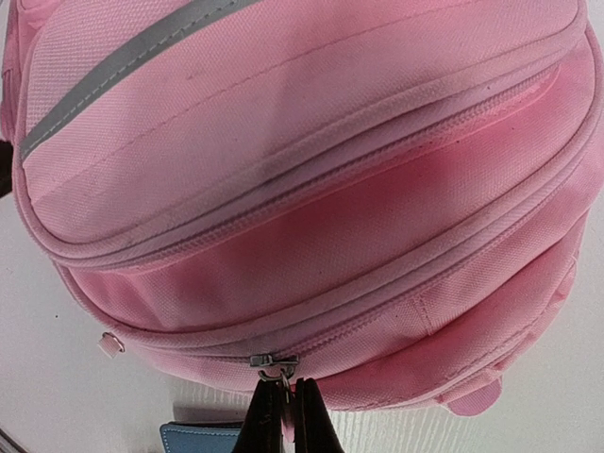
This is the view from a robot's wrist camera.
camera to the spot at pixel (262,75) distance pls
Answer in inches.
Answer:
4.1 inches
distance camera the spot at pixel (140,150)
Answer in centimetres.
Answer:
11.1 centimetres
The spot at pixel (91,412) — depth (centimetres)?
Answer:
20.3 centimetres
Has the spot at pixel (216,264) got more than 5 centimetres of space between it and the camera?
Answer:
yes
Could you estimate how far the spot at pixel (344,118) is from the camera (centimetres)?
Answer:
9.9 centimetres
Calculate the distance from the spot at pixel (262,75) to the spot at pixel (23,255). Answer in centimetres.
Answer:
28.8 centimetres
